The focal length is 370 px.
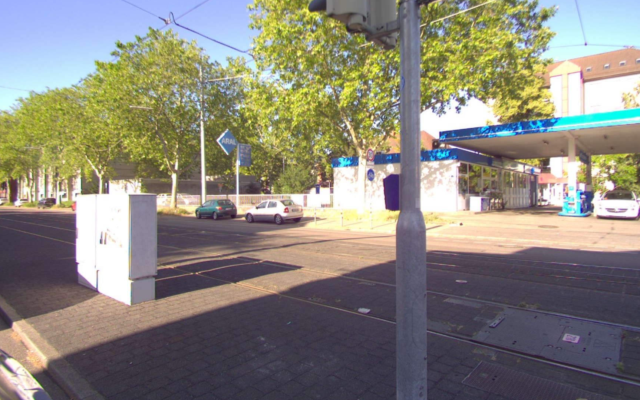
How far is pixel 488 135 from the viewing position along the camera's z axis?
21438 mm

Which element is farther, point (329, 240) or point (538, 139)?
point (538, 139)

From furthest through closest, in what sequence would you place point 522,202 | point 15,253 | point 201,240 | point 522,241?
point 522,202
point 522,241
point 201,240
point 15,253

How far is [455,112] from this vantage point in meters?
20.6

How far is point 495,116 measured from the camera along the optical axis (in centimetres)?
5447

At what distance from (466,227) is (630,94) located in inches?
1720

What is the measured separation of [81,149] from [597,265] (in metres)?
49.9

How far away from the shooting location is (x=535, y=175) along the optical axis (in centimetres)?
4046

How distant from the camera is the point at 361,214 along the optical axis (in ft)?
70.4

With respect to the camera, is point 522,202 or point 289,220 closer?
point 289,220

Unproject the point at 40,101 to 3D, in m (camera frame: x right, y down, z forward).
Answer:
(-36.03, -12.32, 46.71)

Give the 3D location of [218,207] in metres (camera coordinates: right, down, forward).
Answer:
(-7.11, 0.49, 25.66)

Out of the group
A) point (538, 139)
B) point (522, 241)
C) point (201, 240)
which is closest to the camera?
point (201, 240)

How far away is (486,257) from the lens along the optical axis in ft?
27.3

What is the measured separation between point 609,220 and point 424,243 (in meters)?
13.2

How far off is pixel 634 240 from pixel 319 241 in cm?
1009

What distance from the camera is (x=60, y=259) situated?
824cm

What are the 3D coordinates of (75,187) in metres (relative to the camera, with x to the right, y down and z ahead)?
(-42.28, -2.11, 62.95)

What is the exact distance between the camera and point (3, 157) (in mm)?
56064

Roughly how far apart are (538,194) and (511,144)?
69.2ft

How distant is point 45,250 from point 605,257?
1379 centimetres

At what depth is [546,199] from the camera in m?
50.3

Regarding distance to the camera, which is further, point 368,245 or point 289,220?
point 289,220
